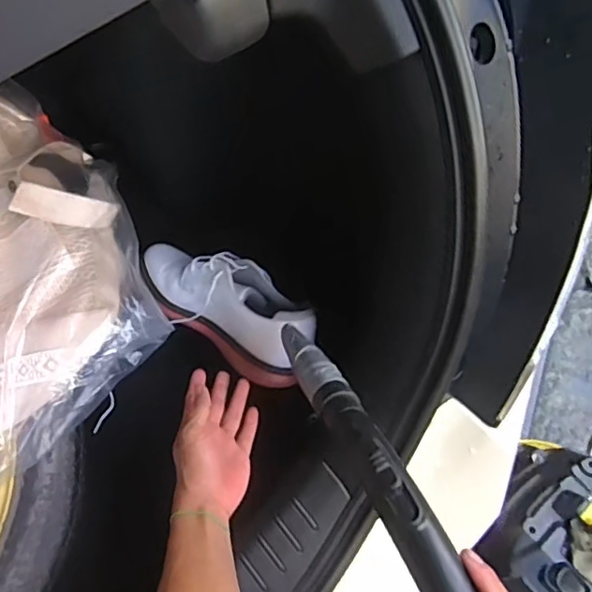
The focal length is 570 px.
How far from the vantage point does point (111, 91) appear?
0.748 m

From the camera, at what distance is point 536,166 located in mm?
471

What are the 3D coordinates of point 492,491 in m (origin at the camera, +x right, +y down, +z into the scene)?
(0.189, 0.199, 0.614)

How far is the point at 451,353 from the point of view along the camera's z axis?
0.509 meters

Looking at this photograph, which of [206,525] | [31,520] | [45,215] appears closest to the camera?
[206,525]

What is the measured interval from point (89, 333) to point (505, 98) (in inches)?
18.04

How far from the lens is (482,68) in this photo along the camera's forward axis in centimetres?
43.6

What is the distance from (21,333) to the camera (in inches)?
23.47

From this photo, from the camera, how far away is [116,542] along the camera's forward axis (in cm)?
77.2

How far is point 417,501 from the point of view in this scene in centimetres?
40.0

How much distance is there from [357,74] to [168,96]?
0.362 m

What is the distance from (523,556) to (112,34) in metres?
0.916

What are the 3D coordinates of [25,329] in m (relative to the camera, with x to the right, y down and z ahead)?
(-0.312, 0.039, 0.608)

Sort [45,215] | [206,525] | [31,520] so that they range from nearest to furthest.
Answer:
1. [206,525]
2. [31,520]
3. [45,215]

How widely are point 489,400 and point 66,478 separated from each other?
1.489ft

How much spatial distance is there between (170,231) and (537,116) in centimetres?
50.8

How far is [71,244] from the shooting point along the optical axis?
26.49 inches

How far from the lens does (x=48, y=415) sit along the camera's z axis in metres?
0.615

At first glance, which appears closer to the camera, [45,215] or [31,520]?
[31,520]

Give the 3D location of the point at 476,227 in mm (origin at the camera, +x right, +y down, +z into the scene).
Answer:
(129, -51, 458)

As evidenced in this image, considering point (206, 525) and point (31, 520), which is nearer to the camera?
point (206, 525)

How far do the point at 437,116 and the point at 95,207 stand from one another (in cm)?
45.4
